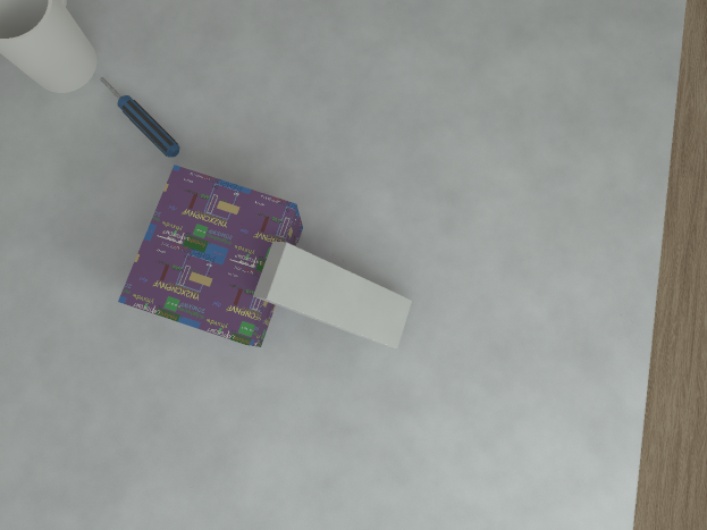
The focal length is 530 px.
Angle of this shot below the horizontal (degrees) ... 80
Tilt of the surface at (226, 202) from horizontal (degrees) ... 0
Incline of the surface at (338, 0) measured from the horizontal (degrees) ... 0
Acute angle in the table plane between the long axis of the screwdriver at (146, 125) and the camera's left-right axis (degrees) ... 45
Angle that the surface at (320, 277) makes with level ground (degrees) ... 37
